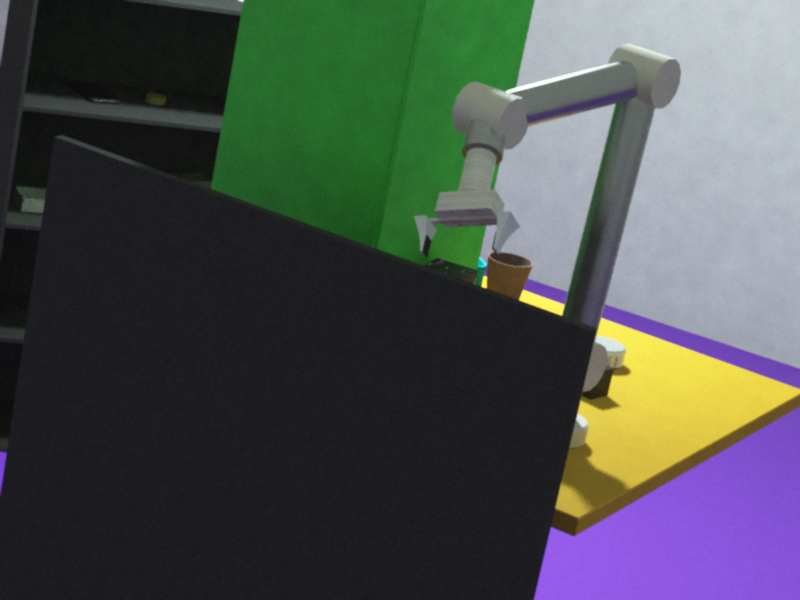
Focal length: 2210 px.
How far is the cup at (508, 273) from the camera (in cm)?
420.4
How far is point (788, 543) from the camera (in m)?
5.258
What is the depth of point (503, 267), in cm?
408.4
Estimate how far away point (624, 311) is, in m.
6.829
